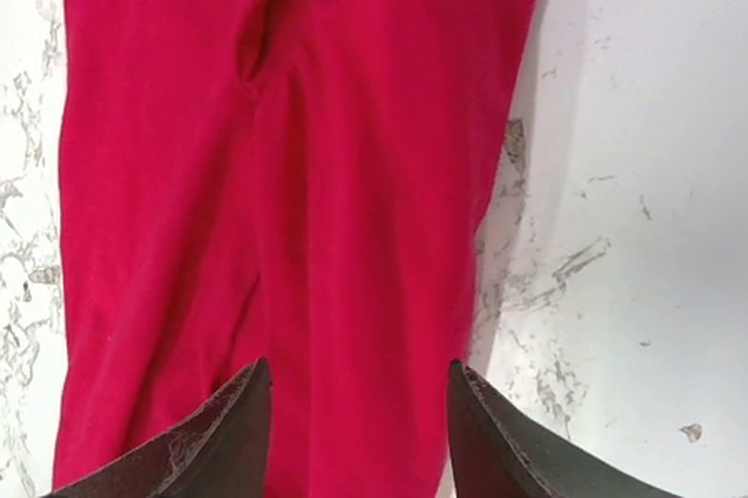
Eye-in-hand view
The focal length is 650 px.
To bring the tool in line with the red cloth at <294, 59>, nudge it left.
The axial distance from the jaws to the red cloth at <294, 59> is 4 inches.
